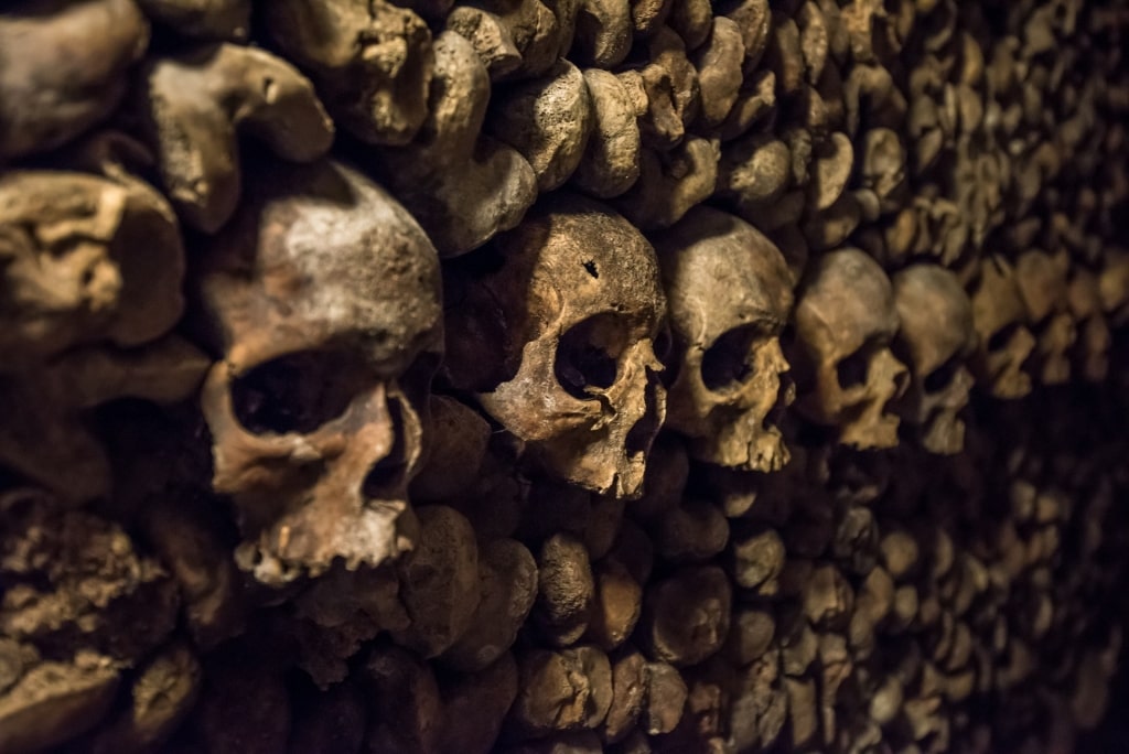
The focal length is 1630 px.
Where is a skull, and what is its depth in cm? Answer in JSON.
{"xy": [320, 368], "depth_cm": 68.7}
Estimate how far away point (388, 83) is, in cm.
68.7
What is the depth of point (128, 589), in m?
0.662
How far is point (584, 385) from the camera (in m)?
0.834
